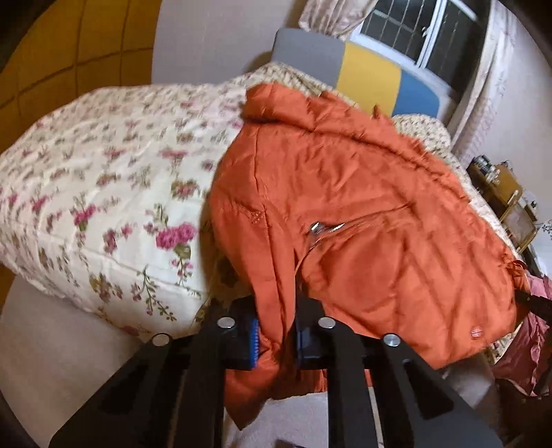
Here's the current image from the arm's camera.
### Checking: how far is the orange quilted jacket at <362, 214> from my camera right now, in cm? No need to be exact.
Approx. 17 centimetres.

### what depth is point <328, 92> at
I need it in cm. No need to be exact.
Approx. 44 centimetres.

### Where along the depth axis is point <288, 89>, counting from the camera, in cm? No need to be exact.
Approx. 33 centimetres.

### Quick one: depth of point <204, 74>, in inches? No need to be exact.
Approx. 46 inches.

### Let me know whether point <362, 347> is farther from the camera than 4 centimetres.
Yep.

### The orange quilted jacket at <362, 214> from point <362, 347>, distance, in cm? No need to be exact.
Approx. 13 centimetres.

